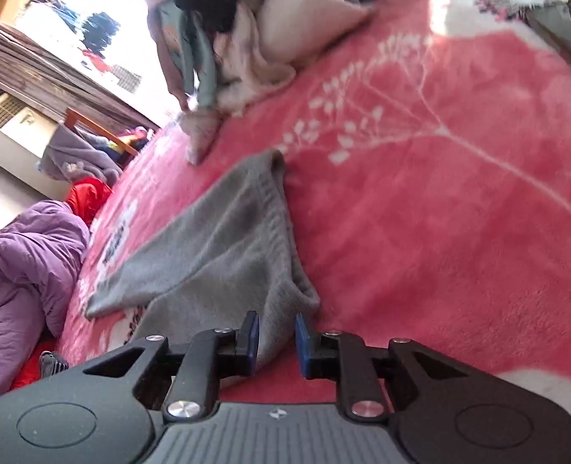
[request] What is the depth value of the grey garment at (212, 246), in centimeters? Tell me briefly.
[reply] The camera is 27.4 centimeters from the grey garment at (212, 246).
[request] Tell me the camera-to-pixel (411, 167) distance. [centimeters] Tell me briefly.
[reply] Around 18.6 centimeters.
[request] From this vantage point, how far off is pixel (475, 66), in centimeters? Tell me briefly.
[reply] I'd say 18.0 centimeters.
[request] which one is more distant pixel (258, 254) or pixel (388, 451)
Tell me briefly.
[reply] The more distant is pixel (258, 254).
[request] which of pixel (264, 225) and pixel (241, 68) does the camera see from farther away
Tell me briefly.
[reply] Pixel (241, 68).
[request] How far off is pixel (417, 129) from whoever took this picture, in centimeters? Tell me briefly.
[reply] That's 19.7 centimeters.
